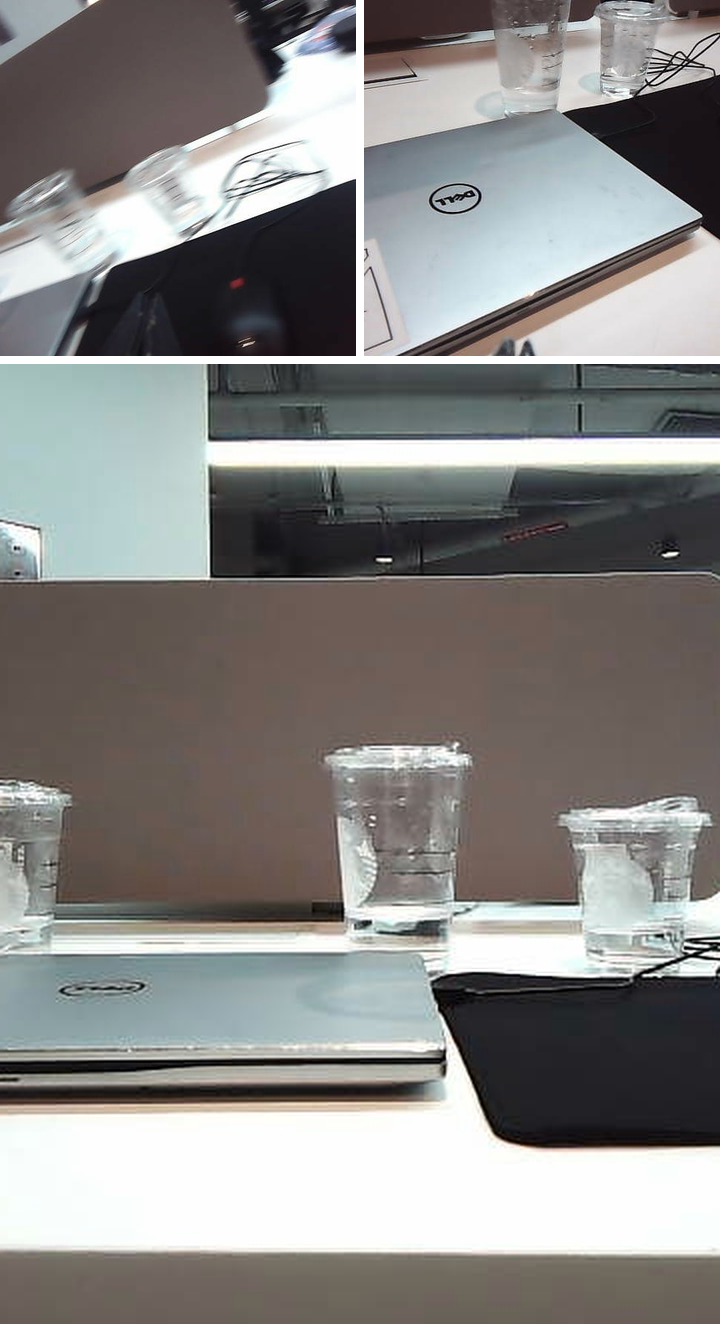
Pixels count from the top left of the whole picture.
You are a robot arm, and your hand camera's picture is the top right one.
Q1. does the gripper's pointing line pass within 5 centimeters of the coffee cup at (529, 54)
Answer in JSON.
A1. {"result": true}

Q2. Give the along-axis distance from the fingertip plane to the coffee cup at (529, 54). Measure in cm. Answer in JSON.
A2. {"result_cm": 37.1}

